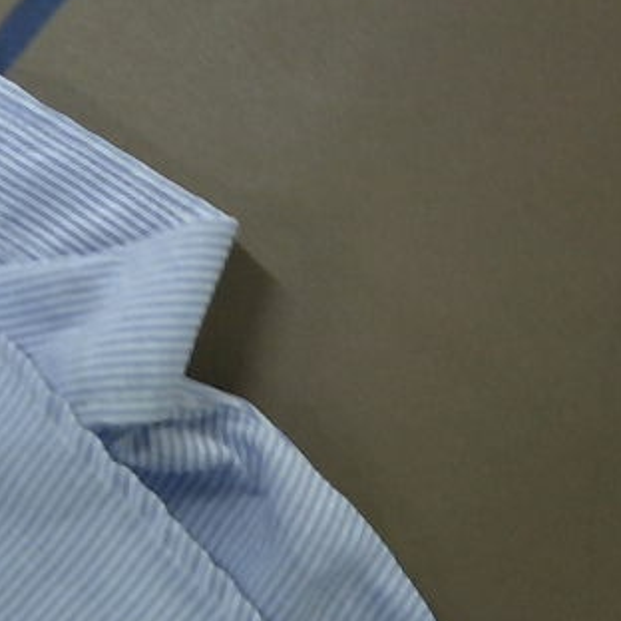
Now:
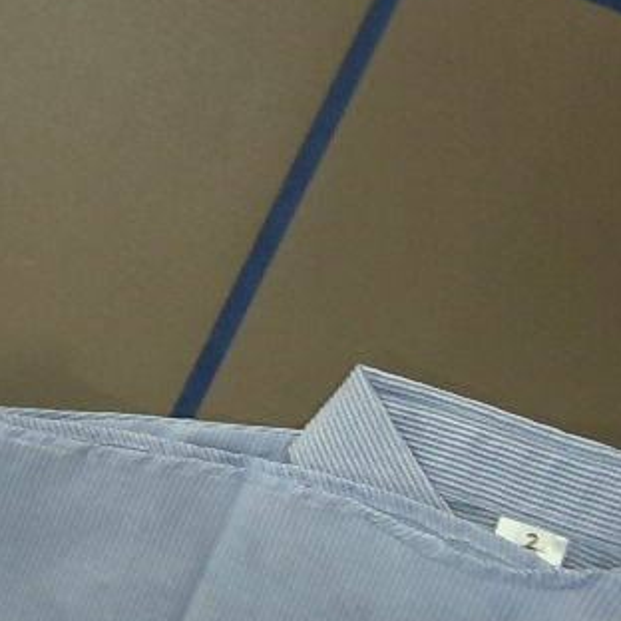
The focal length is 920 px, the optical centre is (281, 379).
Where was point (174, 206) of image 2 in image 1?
out of view
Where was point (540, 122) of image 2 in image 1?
out of view
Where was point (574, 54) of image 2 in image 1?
out of view
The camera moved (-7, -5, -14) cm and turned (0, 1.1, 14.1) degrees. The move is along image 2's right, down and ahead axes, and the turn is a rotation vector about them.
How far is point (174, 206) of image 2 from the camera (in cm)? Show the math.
Match in image 1: out of view, so can't triangulate
Estimated depth ≈ 37.4 cm
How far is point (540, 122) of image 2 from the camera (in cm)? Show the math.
Match in image 1: out of view, so can't triangulate
Estimated depth ≈ 35.0 cm
